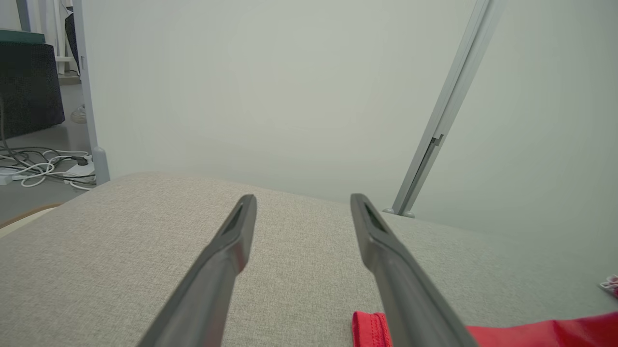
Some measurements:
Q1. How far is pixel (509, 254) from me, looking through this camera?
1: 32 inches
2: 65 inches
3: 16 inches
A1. 3: 16 inches

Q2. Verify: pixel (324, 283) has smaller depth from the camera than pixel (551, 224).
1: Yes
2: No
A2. 1: Yes

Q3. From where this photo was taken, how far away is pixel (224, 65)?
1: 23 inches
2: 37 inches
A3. 1: 23 inches

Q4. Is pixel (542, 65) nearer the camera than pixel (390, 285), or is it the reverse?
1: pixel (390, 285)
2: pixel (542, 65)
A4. 1: pixel (390, 285)

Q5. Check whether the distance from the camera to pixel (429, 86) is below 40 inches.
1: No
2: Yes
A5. 2: Yes

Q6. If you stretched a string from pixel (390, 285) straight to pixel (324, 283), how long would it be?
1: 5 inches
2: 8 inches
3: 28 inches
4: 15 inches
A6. 2: 8 inches

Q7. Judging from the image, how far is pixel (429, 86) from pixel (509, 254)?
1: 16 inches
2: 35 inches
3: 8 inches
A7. 1: 16 inches

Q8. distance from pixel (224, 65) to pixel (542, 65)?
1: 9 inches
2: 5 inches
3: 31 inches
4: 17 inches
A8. 3: 31 inches

